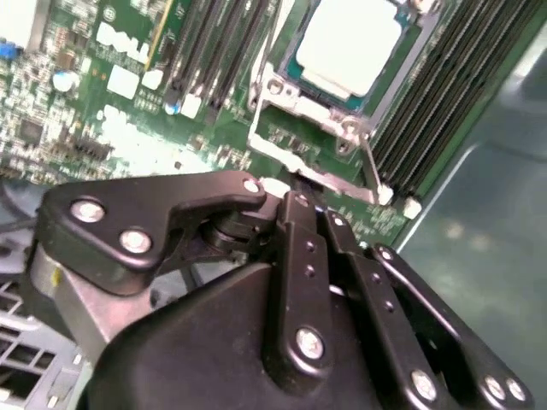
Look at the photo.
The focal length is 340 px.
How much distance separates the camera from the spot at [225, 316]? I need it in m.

Approximately 0.068 m.

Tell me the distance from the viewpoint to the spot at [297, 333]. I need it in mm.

63 mm from the camera.

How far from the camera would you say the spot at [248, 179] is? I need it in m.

Maybe 0.116 m.

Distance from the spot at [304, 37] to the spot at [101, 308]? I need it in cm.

roughly 15.1 cm

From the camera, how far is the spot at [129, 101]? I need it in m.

0.179 m from the camera.

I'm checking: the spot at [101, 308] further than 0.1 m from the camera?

No

